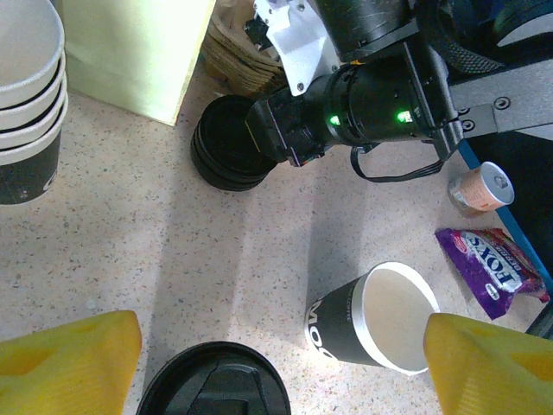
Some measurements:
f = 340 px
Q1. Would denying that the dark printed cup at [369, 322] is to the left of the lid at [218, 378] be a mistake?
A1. no

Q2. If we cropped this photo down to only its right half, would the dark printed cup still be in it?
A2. yes

